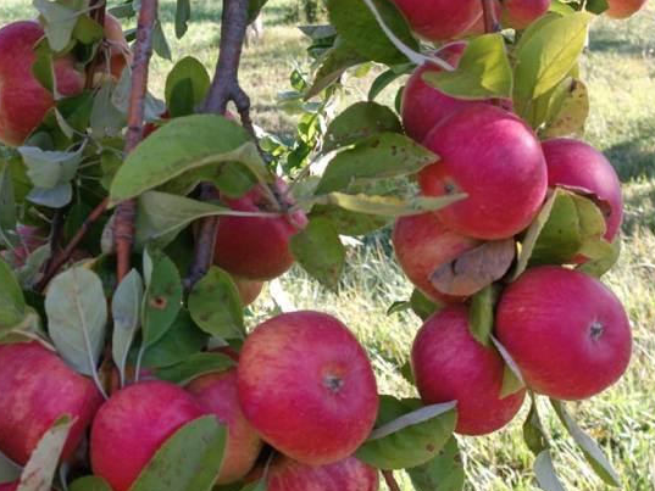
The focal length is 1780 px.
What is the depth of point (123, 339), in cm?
89.6
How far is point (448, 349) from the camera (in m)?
0.976
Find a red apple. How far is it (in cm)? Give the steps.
Position in the image: (306, 386)
Edges: (271, 319), (345, 455)
Apparent size = sqrt((345 - 271)^2 + (455 - 319)^2) = 155 px
Physical size ≈ 7.6 cm
Depth = focal length * physical size / apparent size = 1780 * 7.6 / 155 = 87.3 cm
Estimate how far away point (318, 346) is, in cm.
87.3
